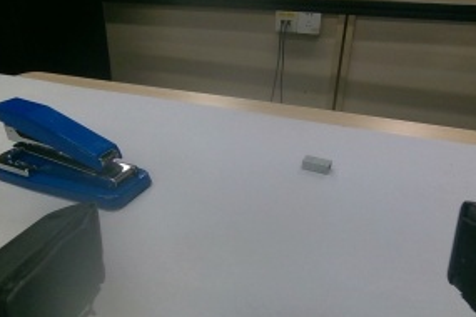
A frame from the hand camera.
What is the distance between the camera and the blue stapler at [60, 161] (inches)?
Close to 11.2 inches.
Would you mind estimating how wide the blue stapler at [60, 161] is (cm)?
5.8 centimetres
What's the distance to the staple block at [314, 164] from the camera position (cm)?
Roughly 31.4 centimetres from the viewpoint.
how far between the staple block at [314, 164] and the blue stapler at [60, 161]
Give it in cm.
I'd say 20.8 centimetres.
